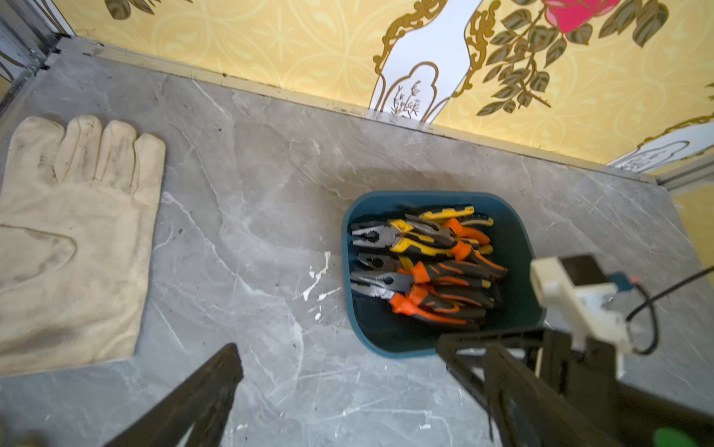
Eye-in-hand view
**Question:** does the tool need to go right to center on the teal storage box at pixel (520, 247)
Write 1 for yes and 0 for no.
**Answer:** 1

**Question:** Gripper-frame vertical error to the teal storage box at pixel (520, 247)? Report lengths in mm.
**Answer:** down: 83 mm

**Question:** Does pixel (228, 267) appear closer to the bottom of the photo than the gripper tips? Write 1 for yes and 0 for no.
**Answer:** 0

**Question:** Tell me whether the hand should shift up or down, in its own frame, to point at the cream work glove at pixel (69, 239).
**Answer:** down

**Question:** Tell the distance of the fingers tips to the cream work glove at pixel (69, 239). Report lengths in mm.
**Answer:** 329 mm

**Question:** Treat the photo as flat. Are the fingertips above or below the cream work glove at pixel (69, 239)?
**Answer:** below

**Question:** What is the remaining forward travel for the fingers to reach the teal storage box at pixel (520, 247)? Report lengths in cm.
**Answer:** 19.5 cm

